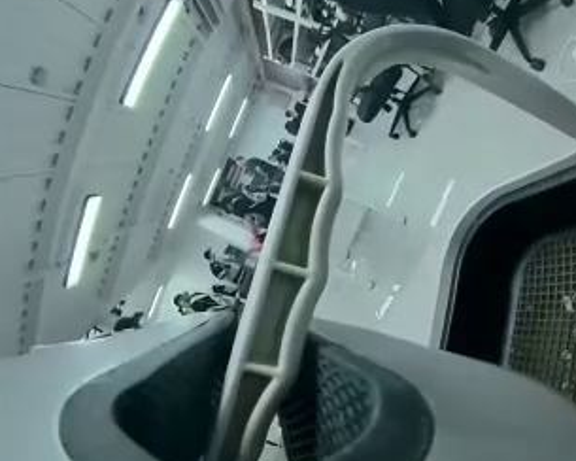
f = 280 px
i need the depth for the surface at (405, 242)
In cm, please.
180.8 centimeters.
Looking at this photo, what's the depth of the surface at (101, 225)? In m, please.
3.465 meters.
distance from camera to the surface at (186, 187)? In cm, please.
422.9 centimeters.
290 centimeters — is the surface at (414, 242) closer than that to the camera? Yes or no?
Yes.
